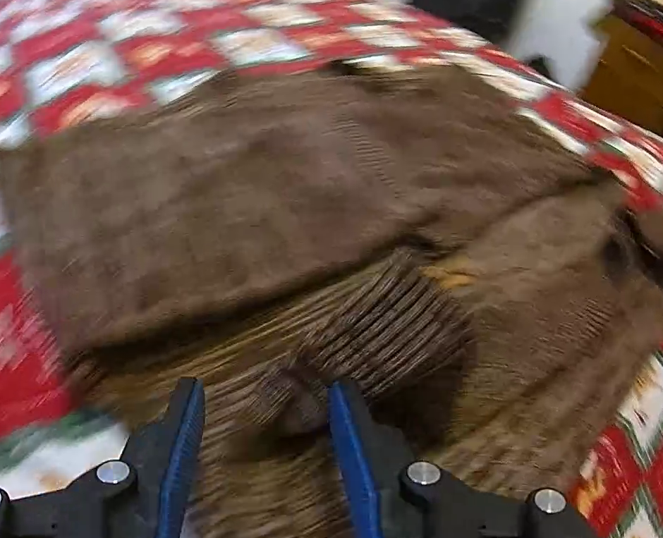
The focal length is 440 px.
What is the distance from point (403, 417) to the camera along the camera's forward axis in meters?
0.15

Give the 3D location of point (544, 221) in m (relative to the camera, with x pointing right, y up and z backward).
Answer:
(0.157, 0.034, -0.289)

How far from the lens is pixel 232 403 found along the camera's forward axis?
0.491 ft

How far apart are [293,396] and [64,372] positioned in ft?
0.26

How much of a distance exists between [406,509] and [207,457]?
0.286 ft

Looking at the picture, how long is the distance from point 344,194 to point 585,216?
0.701 feet

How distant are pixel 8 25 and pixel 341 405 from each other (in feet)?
1.97

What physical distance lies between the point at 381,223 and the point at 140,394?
146 millimetres

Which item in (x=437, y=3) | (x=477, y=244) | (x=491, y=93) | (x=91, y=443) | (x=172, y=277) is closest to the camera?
(x=91, y=443)

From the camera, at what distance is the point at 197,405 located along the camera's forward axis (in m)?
0.10

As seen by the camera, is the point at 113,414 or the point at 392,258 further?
the point at 392,258

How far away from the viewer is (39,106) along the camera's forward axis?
10.08 inches

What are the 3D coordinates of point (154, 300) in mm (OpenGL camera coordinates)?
(-68, -12, -156)

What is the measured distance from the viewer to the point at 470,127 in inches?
13.54

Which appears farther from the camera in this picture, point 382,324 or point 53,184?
point 53,184

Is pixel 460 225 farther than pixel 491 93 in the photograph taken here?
No

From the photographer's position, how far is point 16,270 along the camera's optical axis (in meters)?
0.17

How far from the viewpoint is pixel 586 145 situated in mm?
398

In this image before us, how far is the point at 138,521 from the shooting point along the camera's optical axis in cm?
6.1

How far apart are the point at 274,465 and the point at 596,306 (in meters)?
0.22

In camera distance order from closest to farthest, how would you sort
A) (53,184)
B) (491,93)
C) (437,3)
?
(53,184), (491,93), (437,3)

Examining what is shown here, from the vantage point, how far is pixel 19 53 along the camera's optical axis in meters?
0.31

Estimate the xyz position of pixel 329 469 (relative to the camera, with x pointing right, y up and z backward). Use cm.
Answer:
(0.1, -7.0, -14.2)
